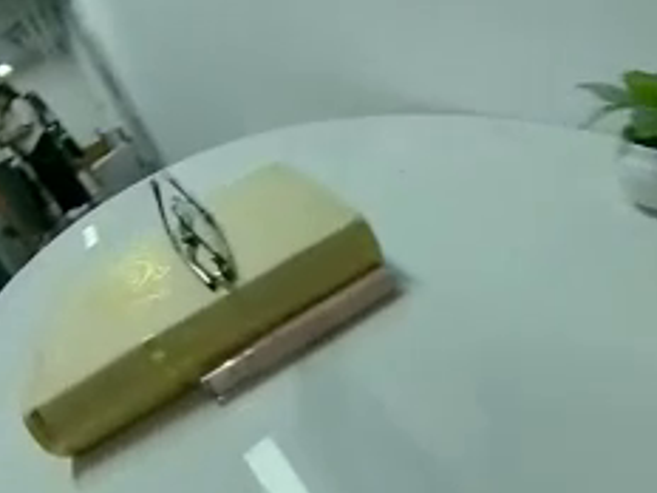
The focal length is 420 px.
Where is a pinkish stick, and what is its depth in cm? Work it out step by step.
Pixel: (290, 330)
Edges: (209, 391), (396, 274)
Size in the image = sqrt((396 - 209)^2 + (391 - 274)^2) = 221 px
Physical size: about 12.4 cm
Distance from the camera = focal length * physical size / size in the image = 420 * 12.4 / 221 = 23.6 cm
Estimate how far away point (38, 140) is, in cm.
308.2
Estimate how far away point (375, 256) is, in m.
0.24
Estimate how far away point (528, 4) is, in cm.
29.0
